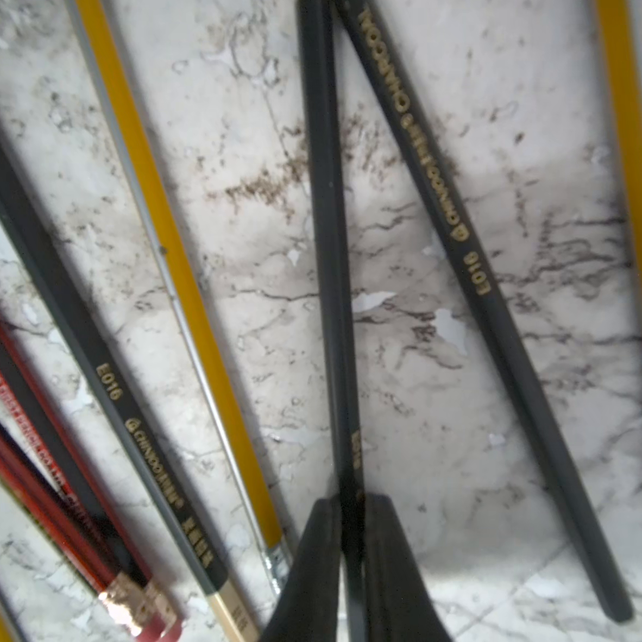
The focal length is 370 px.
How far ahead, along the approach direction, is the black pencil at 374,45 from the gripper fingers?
~2.7 centimeters
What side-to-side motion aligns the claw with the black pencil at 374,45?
0.6 centimeters right
